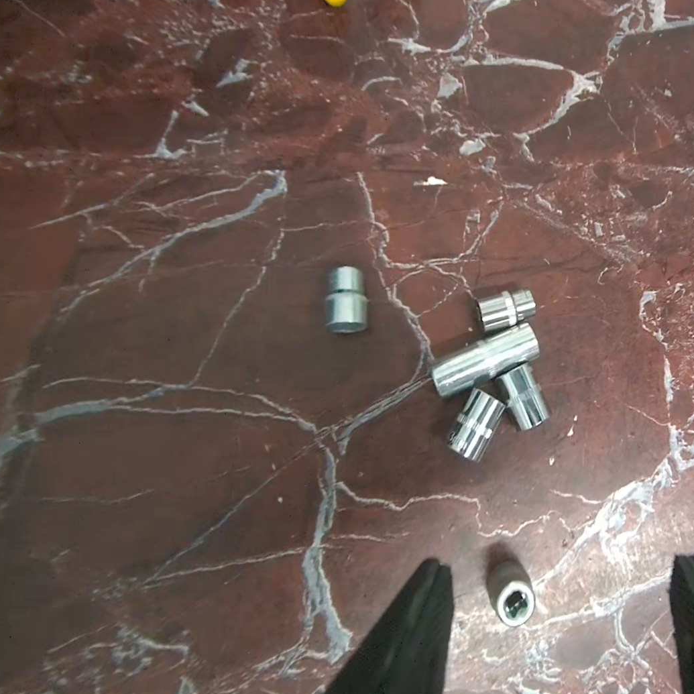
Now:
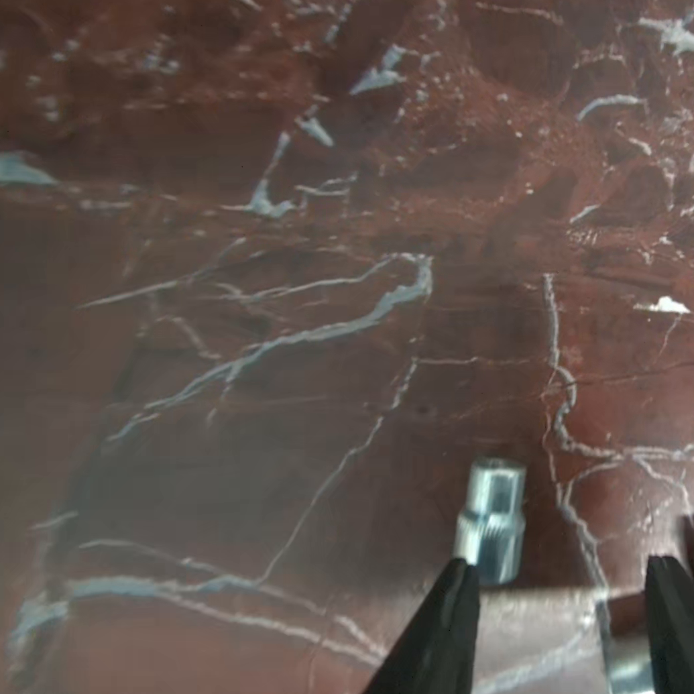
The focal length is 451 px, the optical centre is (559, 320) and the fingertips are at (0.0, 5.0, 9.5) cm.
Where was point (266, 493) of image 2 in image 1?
[189, 325]
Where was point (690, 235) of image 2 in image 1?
[439, 144]
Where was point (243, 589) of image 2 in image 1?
[179, 391]
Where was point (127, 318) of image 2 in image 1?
[69, 231]
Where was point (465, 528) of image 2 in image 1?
[331, 303]
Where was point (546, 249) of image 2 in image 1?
[355, 159]
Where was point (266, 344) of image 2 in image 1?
[177, 234]
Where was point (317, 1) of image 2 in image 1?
[186, 37]
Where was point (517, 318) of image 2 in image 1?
[344, 198]
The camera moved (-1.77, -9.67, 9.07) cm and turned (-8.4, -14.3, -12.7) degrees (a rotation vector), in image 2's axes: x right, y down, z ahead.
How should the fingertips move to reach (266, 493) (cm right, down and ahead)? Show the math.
In image 1: (189, 325)
Lens distortion: small
Without the rotation = (189, 325) rotated by (8.4, 14.3, 12.7) degrees = (356, 203)
Parallax in y = 203 - 493 = -290 px
Pixels from centre = 203 - 320 = -117 px
Depth = (focal length · move down - pixels from centre · move ahead) / parallax = (451 · (-9.67) - (-117) · 9.07) / (-290) = (-4361.17 - (-1061.19)) / (-290) = -3299.98 / (-290) = 11.4 cm
Right of the camera ≈ -7.4 cm
Down from the camera ≈ 4.1 cm
Offset = (right, down, depth) - fingertips = (-7.4, 4.1, 11.4) - (0.0, 5.0, 9.5) = (-7.4, -0.9, 1.9) cm
Between the fingers? no
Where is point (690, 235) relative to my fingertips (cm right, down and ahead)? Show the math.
In image 1: (439, 144)
Lens distortion: small, but non-square pixels can throw off triangulation
Estimated depth ≈ 12.1 cm
Right of the camera ≈ 3.5 cm
Down from the camera ≈ -2.1 cm
Offset = (right, down, depth) - fingertips = (3.5, -2.1, 12.1) - (0.0, 5.0, 9.5) = (3.5, -7.1, 2.6) cm
Between the fingers? no
